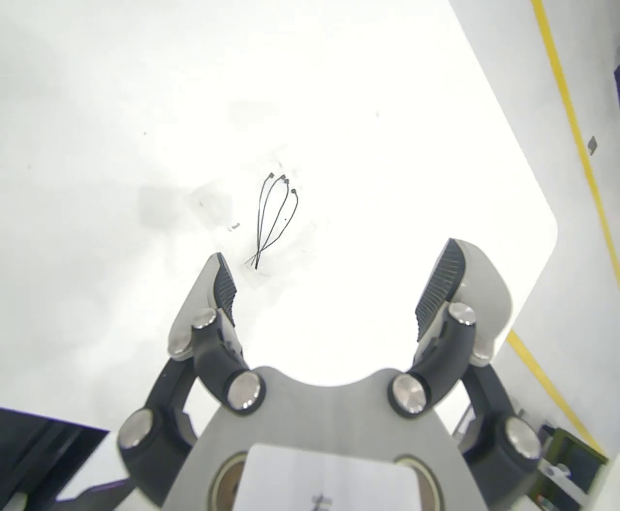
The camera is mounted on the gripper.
Question: Taking depth into account, what's the distance between pixel <204, 423> and the white table at <388, 97>? (in centimeters) Leave out the unit.
Answer: 41.7

Question: How long would a straight line from pixel <319, 333> to pixel <409, 304> be? (in centimeters) Leave out the unit.
Answer: 14.3

Question: For the white table at <388, 97> and pixel <448, 368>, whose distance to the camera is larger?
Answer: white table at <388, 97>

Question: Is pixel <161, 432> set back farther from the camera than pixel <409, 304>? Reply YES or NO.
Answer: NO

Question: what is distance of pixel <204, 423> to the camera
(in centimeters) Leave out the unit.
Answer: 22.7

Question: What's the distance to pixel <162, 165> from the camera position? (in centimeters) Leave out the unit.
Answer: 18.4

Question: how far away is pixel <293, 253> from the camera in this shot
(in centimeters) Leave out the unit.
Answer: 24.0

